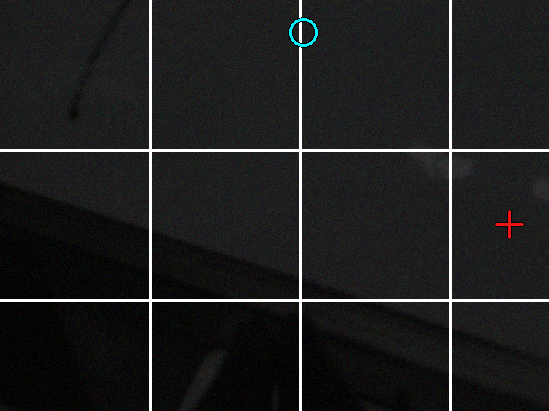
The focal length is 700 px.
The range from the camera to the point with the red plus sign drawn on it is 263 millimeters.
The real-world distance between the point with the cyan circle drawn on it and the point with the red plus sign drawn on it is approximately 109 millimeters.
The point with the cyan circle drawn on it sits 278 millimeters from the camera.
